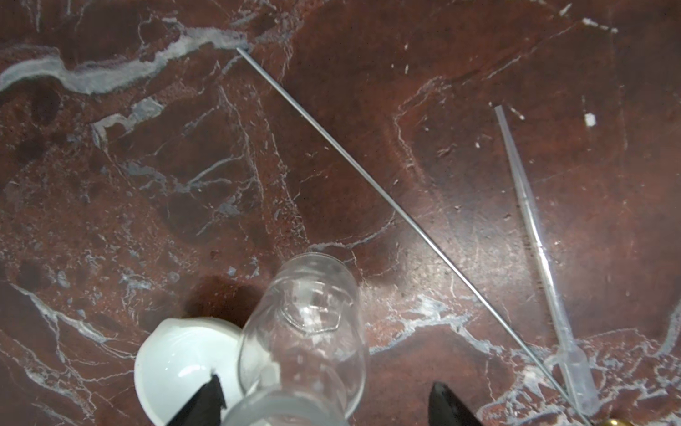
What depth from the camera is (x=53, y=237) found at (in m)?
0.144

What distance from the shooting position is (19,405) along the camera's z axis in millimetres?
167

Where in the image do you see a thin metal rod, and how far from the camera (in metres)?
[393,203], 0.134 metres

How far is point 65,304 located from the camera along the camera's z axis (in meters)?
0.152

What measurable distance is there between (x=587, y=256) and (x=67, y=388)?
0.917ft

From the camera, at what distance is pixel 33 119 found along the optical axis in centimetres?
13.2

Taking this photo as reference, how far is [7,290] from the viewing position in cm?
15.1

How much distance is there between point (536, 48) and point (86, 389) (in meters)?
0.272

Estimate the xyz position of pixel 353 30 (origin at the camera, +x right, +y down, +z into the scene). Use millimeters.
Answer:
(5, -67, 124)

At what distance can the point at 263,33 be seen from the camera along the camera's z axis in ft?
0.408

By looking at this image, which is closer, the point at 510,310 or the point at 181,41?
the point at 181,41

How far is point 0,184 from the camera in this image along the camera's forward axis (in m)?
0.138

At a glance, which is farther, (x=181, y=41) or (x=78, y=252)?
(x=78, y=252)

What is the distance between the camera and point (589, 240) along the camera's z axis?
142 mm

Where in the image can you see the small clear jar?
(303, 346)

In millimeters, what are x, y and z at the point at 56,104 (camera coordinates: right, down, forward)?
(-126, -45, 131)

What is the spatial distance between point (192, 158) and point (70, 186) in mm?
62

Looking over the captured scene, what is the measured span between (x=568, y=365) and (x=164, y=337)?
19.2 centimetres

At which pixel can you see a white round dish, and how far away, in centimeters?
(187, 360), 13.6 centimeters
